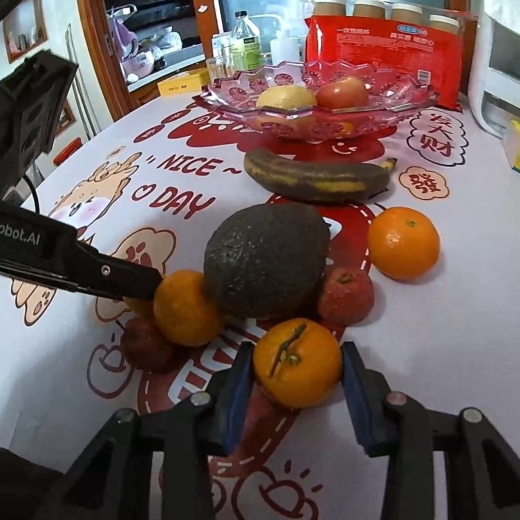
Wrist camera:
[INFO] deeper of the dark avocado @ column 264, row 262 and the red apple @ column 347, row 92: red apple
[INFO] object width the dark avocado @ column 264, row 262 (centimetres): 5.9
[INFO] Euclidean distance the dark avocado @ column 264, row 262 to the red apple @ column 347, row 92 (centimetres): 24.9
